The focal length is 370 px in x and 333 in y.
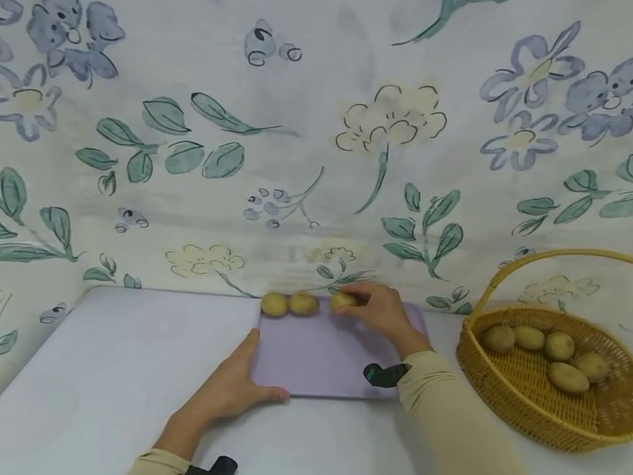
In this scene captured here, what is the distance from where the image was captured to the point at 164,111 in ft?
1.535

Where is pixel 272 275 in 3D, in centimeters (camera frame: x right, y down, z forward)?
(-7.8, 7.4, 65.9)

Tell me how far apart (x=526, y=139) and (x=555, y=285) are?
306 millimetres

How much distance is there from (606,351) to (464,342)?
0.751 ft

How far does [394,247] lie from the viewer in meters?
0.596

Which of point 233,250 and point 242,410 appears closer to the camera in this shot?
point 242,410

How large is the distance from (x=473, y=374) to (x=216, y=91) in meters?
0.563

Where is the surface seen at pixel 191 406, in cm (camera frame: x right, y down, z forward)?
(-15.0, 22.6, 44.8)

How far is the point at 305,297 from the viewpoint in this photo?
662 mm

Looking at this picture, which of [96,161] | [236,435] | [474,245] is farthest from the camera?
[474,245]

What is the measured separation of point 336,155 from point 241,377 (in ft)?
1.150

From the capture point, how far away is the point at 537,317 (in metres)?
0.625

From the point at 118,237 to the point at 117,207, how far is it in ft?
0.230

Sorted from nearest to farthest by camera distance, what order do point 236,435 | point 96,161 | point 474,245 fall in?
point 236,435 < point 96,161 < point 474,245

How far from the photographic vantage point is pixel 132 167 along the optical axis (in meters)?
0.522

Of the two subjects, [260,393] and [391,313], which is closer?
[260,393]

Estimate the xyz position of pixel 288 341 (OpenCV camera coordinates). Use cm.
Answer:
(-4.6, 19.0, 61.0)

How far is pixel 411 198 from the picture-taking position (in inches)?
20.40

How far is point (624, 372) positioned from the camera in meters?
0.535

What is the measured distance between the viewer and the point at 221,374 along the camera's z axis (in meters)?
0.495

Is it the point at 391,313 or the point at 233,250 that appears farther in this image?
the point at 233,250

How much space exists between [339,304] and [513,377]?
12.05 inches

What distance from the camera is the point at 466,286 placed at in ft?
2.126
